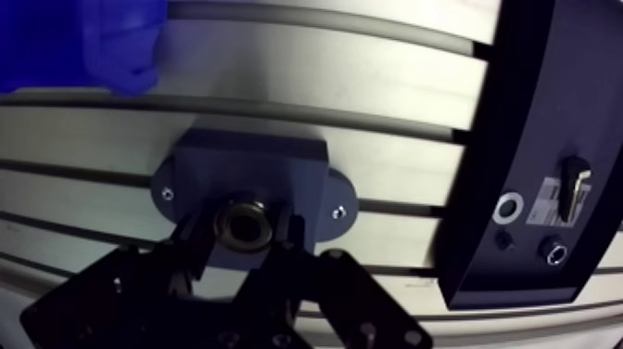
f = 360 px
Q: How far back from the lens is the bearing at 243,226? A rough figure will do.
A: 18 cm
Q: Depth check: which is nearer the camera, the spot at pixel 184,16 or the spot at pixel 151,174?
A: The spot at pixel 184,16
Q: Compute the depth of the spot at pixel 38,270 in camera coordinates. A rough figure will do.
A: 24 cm
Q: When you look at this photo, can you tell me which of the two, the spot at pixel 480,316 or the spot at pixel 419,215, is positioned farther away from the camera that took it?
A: The spot at pixel 480,316
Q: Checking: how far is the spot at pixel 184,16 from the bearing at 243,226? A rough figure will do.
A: 11 cm
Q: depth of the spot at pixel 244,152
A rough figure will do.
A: 17 cm
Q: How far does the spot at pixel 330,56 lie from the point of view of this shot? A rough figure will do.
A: 17 cm
